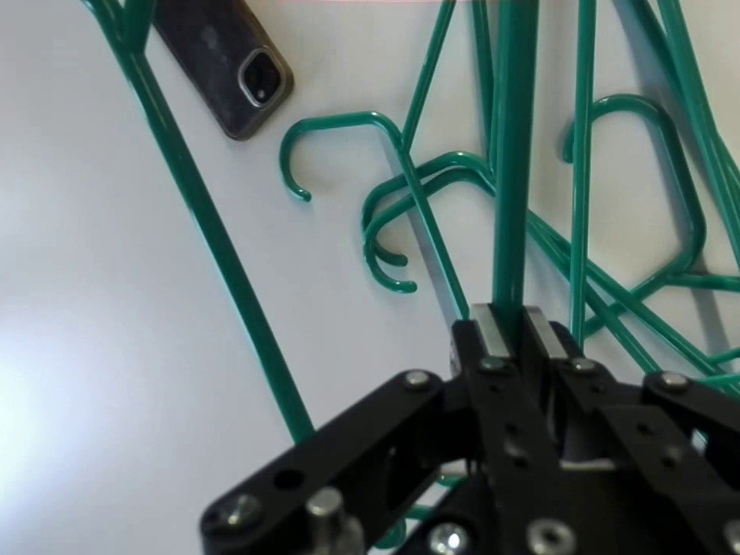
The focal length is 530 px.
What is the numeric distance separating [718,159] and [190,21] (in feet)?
1.235

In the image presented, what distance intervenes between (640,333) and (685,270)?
0.153 ft

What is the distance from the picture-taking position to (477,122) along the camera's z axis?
1.109ft

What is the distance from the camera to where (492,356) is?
130 mm

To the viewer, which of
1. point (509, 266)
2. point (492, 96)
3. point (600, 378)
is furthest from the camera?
point (492, 96)

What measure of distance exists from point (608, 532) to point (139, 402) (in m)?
0.574

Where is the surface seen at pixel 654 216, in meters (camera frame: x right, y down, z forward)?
(0.169, -0.036, 0.303)

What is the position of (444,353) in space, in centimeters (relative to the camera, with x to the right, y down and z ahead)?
(5.6, 5.6, 38.9)

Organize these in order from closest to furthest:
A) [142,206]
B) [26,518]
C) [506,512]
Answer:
1. [506,512]
2. [142,206]
3. [26,518]

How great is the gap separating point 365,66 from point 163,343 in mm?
334

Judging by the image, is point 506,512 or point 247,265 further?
point 247,265

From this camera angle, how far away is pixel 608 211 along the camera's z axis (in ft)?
1.031

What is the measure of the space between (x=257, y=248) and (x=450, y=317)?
17.6cm

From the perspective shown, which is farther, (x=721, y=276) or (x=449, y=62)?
(x=449, y=62)

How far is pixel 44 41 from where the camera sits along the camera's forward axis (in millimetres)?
516

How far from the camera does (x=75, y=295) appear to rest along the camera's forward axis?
0.579 m

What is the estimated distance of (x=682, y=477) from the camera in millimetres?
80

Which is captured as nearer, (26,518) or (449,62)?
(449,62)

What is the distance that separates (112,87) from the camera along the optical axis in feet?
1.595

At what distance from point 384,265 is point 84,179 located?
0.330 m

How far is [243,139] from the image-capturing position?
42.5cm

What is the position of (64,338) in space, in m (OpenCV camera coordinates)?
(-0.336, 0.067, 0.605)

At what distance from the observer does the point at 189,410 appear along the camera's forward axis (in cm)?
53.6
